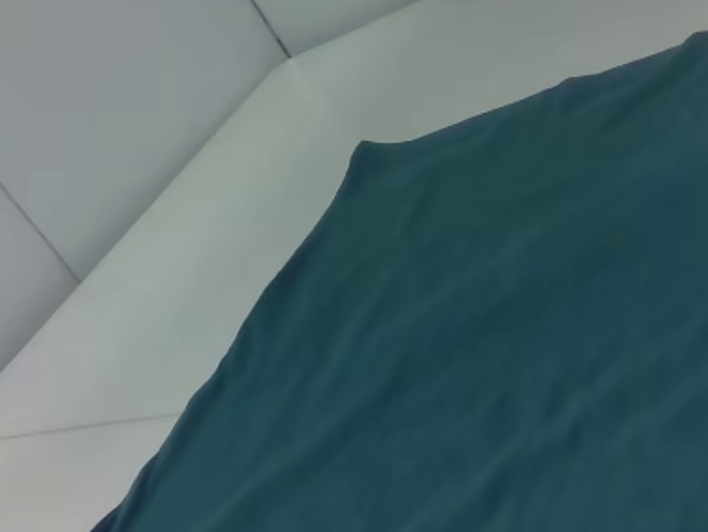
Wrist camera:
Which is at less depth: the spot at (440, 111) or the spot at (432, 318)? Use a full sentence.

Of the spot at (440, 111) and the spot at (432, 318), the one in front from the camera's view is the spot at (432, 318).

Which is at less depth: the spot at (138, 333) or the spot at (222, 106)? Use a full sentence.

Of the spot at (138, 333) and the spot at (222, 106), the one in front from the camera's view is the spot at (138, 333).

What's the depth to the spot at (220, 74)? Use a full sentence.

The distance between the lens and the spot at (220, 74) is 1222 mm.

